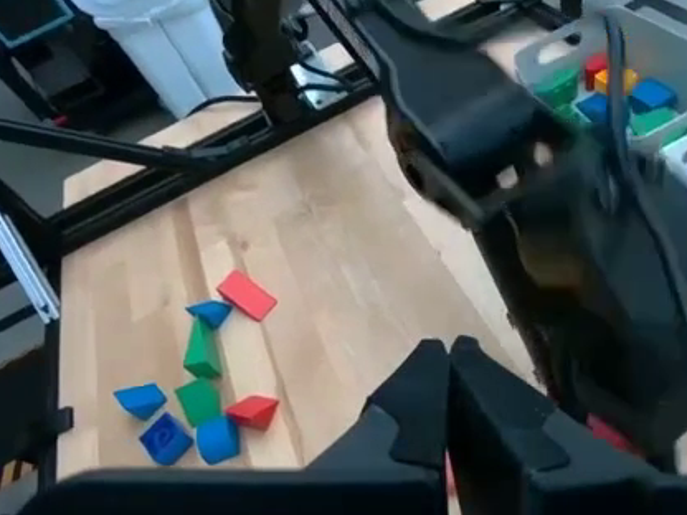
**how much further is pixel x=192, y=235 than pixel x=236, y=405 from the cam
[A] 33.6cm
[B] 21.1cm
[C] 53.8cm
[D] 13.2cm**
[B]

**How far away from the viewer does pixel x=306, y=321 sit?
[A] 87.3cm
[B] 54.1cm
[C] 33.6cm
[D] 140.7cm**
[B]

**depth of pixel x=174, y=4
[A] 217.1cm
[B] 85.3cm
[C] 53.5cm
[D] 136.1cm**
[A]

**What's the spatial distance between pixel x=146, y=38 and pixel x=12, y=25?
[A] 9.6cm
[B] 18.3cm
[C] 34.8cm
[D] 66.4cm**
[D]

